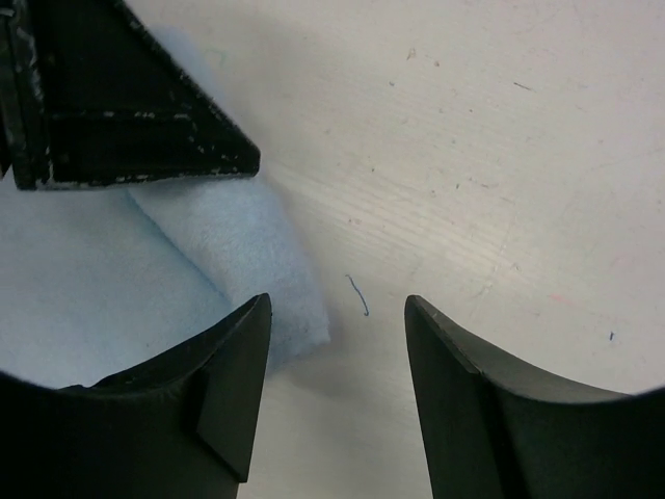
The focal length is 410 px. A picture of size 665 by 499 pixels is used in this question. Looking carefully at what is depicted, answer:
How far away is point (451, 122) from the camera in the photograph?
219mm

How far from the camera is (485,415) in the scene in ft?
0.221

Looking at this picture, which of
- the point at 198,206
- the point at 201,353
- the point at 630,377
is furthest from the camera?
the point at 630,377

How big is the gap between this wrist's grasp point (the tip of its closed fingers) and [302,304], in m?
0.027

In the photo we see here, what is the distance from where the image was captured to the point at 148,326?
0.213m

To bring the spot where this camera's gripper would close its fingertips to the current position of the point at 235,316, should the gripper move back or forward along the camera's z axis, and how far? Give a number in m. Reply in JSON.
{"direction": "back", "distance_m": 0.031}

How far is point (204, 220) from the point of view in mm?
169

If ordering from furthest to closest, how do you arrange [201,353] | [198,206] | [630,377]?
[630,377] > [198,206] > [201,353]

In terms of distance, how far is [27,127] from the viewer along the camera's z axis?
0.118 m

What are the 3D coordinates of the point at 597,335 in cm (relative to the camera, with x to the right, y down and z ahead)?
(13.5, 4.2, 21.3)

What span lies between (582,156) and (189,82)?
0.198 m

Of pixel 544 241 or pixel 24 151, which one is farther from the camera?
pixel 544 241

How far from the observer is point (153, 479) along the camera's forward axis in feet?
0.205

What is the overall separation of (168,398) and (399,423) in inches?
6.78

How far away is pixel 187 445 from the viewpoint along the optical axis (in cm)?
7.0

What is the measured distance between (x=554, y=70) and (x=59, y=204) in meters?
0.274

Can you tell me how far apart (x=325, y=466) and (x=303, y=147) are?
16.8cm

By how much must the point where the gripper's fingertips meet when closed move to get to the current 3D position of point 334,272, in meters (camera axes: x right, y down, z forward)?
(-0.002, -0.009, 0.066)

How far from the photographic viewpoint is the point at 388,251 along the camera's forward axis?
216 millimetres

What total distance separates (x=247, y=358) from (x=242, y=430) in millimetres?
19

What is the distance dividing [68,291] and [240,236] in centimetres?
11.8

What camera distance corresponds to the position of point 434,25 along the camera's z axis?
0.222 meters

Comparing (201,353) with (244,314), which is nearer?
(201,353)

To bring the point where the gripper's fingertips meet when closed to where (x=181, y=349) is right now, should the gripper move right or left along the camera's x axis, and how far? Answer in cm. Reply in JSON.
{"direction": "left", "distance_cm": 3.5}

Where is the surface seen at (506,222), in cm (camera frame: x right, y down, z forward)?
(8.8, -1.8, 21.6)

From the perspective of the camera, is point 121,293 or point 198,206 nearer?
point 198,206

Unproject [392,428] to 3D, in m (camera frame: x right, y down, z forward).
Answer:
(0.027, 0.090, 0.211)
